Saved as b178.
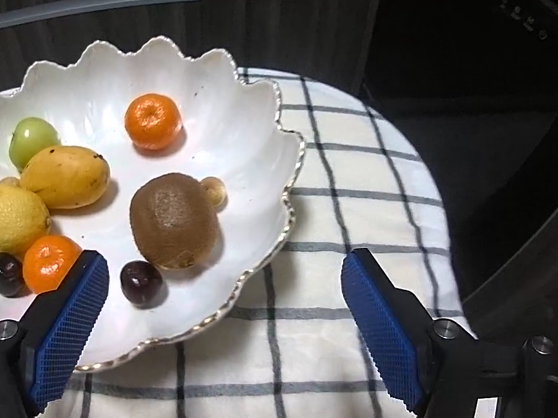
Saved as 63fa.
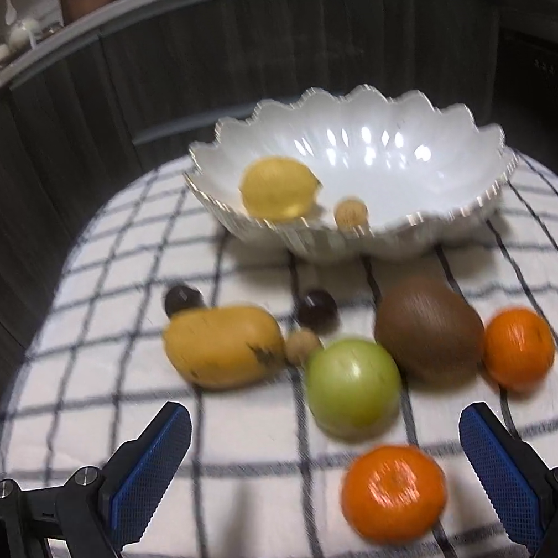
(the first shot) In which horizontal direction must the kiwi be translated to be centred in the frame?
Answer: right
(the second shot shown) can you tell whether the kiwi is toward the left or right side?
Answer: right
